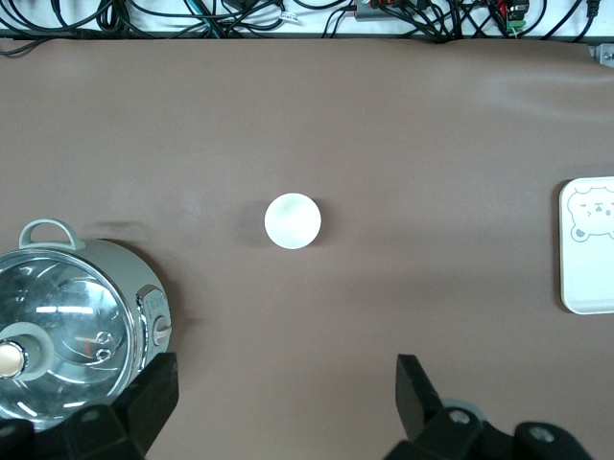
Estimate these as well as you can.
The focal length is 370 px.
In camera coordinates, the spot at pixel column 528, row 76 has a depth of 59.5 centimetres.
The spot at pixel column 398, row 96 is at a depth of 59.4 centimetres.
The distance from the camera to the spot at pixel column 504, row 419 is 61.2 centimetres.
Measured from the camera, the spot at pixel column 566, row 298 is 60.1 centimetres away.
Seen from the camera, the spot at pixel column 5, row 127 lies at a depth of 58.6 centimetres.
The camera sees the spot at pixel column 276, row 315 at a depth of 60.3 centimetres.
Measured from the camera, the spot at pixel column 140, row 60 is 58.6 centimetres away.
